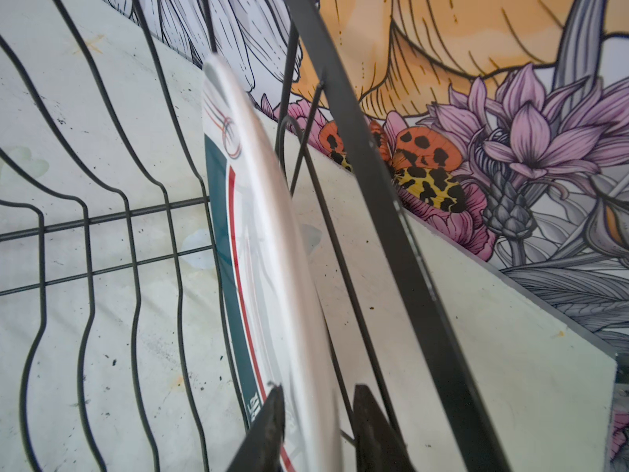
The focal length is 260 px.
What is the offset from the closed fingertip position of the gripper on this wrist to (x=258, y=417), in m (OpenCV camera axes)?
(-0.016, -0.009, -0.022)

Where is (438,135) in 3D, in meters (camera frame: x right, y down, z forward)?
(0.095, -0.071, 0.204)

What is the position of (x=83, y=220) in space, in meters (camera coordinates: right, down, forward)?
(-0.179, -0.011, 0.210)

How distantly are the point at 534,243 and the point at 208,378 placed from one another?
0.283m

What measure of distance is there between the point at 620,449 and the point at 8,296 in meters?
0.539

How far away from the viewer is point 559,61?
0.139 metres

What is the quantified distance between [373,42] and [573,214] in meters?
0.183

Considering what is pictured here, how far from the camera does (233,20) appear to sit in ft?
0.763

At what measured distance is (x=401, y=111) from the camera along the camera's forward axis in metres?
0.207

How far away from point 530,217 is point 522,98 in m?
0.096

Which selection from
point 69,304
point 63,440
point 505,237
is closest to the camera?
point 63,440

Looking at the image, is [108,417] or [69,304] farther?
[69,304]

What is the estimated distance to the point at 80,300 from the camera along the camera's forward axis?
19.0 centimetres

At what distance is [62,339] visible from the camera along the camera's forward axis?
7.10 inches

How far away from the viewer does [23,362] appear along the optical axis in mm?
173

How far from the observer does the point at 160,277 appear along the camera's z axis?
0.204 metres

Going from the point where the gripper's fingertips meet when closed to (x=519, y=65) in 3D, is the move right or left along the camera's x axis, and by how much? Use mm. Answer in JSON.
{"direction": "right", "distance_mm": 113}

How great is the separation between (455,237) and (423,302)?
24.3 cm

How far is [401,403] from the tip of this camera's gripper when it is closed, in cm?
13.9

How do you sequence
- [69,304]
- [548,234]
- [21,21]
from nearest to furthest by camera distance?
[69,304] → [548,234] → [21,21]

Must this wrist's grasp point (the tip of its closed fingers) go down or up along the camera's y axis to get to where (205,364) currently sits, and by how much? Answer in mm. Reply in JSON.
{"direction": "down", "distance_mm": 31}

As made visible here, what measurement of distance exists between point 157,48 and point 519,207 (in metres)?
0.373

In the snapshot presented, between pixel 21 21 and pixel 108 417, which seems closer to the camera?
pixel 108 417

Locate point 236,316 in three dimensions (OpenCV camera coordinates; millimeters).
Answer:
(-55, 54, 186)

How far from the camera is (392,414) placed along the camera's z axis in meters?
0.191

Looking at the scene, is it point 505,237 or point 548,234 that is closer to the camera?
point 548,234

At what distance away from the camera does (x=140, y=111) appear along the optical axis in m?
0.257
